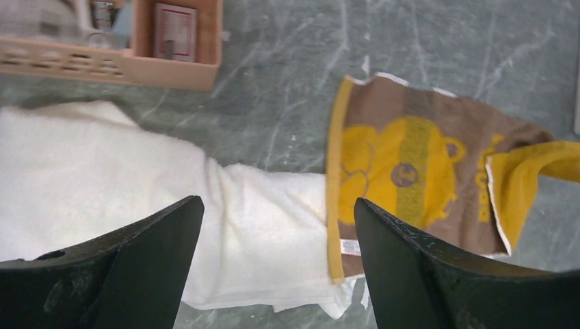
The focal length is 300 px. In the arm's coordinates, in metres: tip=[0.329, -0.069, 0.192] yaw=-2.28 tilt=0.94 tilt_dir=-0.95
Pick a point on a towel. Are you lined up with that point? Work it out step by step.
Towel: at (93, 173)
Where the gripper would land if lowered straight down: (233, 185)
Offset right in the picture ~ -0.126 m
Offset up in the picture ~ 0.010 m
Picture right, in the arm's axes = (cos(yaw), sin(yaw)) = (cos(-2.28), sin(-2.28)) = (-0.651, -0.759)
Picture up, in the arm's axes = (-sin(yaw), cos(yaw)) = (0.759, -0.651)
Move = offset right * picture right + offset up * picture up = -0.126 * (-0.651, -0.759) + 0.010 * (0.759, -0.651) = (0.090, 0.089) m
New position = tip + move = (0.329, -0.069) + (0.090, 0.089) = (0.419, 0.020) m
Length of the move = sqrt(0.090**2 + 0.089**2) = 0.127 m
Lined up (within 0.02 m)? 0.127 >= 0.02, so no
